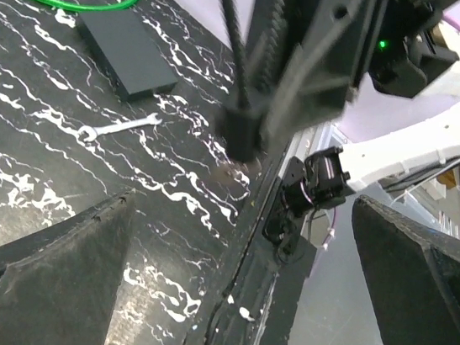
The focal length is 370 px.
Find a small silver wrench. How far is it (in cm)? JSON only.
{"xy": [92, 132], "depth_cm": 51.7}
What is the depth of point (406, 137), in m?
0.529
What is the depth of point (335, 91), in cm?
22.0
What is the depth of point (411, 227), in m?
0.104
